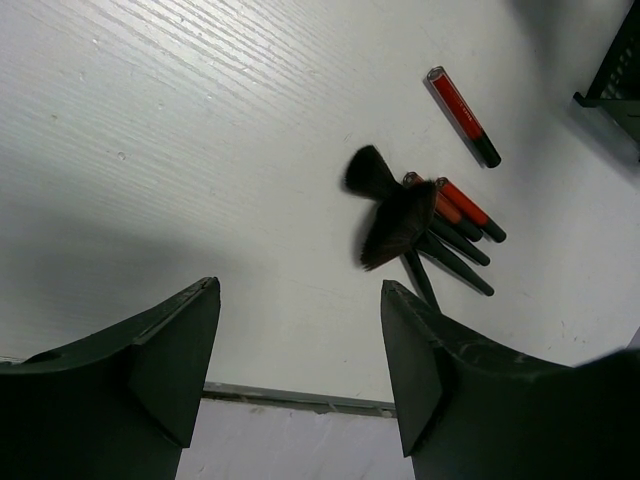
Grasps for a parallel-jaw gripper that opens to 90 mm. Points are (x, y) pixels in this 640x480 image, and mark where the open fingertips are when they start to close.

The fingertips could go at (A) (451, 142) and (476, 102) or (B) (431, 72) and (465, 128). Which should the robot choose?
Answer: A

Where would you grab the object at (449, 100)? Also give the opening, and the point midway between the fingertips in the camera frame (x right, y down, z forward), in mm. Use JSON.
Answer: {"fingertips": [[451, 139], [476, 106]], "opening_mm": 33, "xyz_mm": [120, -95, 309]}

